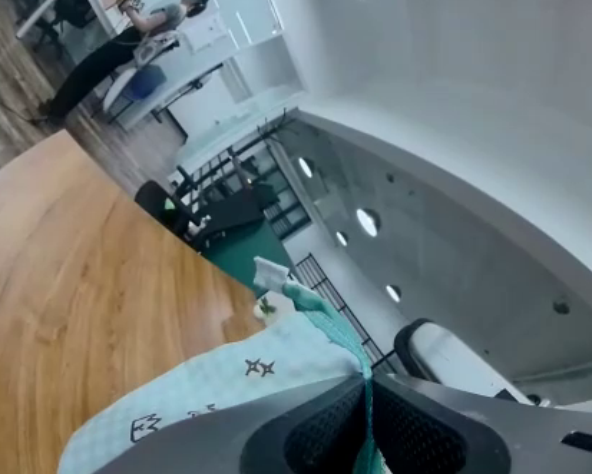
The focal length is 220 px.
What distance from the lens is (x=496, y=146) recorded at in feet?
3.846

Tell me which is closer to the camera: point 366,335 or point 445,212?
point 445,212

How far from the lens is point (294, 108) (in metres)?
3.206

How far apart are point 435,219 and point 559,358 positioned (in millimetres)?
3430

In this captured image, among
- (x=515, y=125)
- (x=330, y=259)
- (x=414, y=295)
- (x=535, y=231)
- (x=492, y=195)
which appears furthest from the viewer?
(x=330, y=259)

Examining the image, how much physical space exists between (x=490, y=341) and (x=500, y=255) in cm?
268.4

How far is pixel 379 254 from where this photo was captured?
5.998m

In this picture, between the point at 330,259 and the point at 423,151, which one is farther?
the point at 330,259

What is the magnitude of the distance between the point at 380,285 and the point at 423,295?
1279 millimetres

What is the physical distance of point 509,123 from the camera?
127.8cm

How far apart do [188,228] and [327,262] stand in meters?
5.613

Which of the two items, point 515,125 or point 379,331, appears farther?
point 379,331

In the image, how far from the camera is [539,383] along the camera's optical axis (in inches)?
78.47

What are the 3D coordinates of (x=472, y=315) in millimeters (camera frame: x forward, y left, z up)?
(3519, -3810, -1696)

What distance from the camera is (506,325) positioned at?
2562mm

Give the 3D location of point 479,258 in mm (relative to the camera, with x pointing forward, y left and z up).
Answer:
(2696, -2936, -270)

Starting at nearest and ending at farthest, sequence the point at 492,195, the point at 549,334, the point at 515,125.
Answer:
1. the point at 492,195
2. the point at 515,125
3. the point at 549,334

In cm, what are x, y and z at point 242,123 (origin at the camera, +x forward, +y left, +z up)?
(315.1, 81.6, 162.6)

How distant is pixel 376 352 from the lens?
16.674ft

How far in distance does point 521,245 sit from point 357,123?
1911 mm

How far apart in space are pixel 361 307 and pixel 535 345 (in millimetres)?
4444

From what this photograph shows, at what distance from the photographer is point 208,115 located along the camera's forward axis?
4.872 metres

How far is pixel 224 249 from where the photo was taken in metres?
1.589
